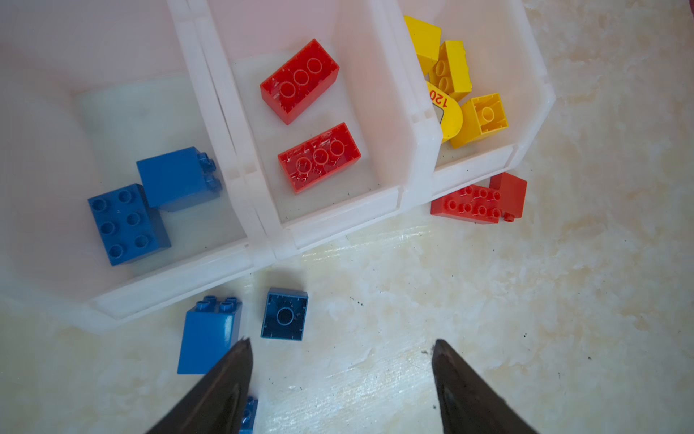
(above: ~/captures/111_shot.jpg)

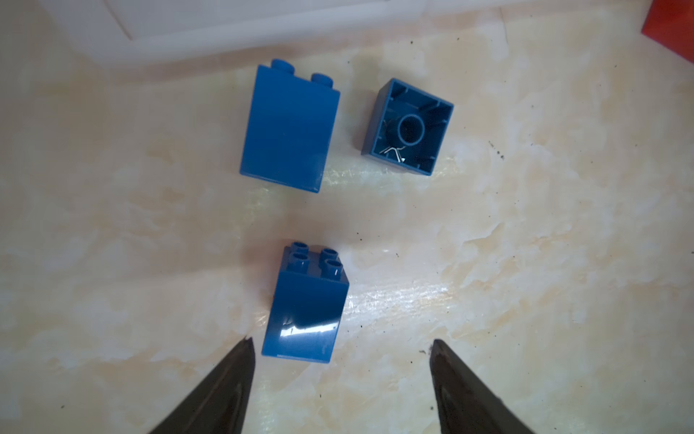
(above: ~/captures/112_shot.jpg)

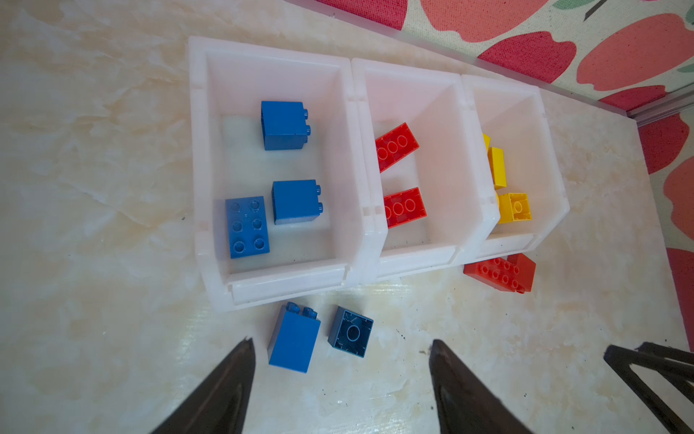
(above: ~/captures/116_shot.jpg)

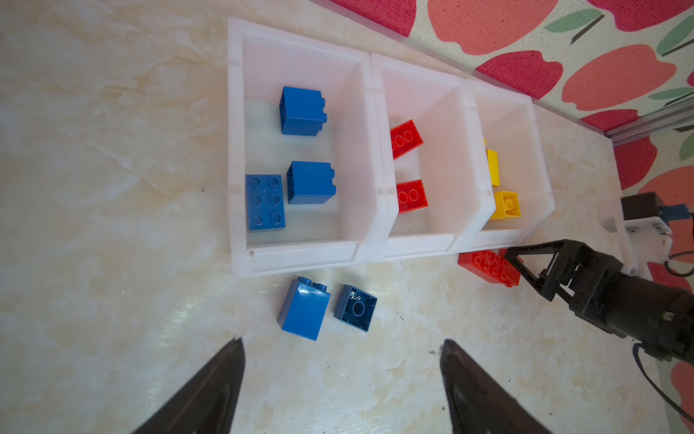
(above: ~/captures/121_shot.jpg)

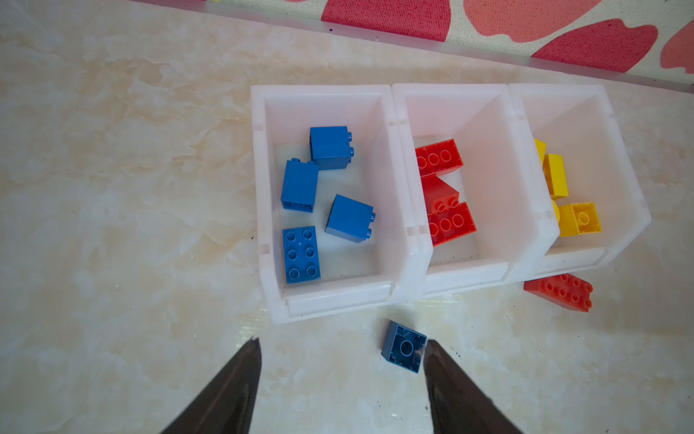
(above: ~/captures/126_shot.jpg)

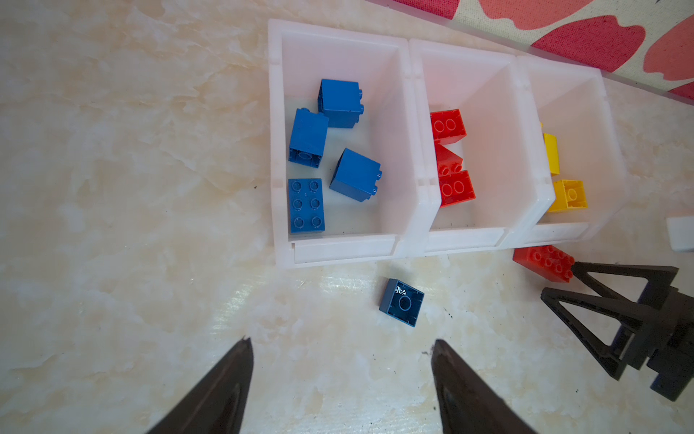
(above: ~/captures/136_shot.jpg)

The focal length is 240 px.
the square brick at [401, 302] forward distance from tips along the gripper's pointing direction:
4.4 inches
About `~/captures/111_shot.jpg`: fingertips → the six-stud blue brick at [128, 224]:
6.8 inches
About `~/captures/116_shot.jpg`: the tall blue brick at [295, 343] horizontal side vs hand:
Left
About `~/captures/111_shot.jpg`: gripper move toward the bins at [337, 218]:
0.2 inches left, 0.1 inches up, 3.9 inches forward
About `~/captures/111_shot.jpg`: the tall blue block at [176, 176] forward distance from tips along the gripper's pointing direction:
3.9 inches
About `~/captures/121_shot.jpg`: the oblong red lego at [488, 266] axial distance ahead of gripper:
7.3 inches
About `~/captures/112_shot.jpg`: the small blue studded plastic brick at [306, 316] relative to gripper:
0.6 inches left, 0.1 inches up, 0.5 inches forward
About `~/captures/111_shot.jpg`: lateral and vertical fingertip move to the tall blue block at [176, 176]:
4.5 inches left, 1.3 inches up
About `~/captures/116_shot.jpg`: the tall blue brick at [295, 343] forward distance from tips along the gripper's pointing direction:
2.6 inches
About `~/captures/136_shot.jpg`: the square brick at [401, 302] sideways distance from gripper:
2.3 inches right
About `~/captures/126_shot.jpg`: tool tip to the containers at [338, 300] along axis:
3.6 inches
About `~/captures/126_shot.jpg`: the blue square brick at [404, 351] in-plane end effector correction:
2.3 inches right, 4.9 inches down
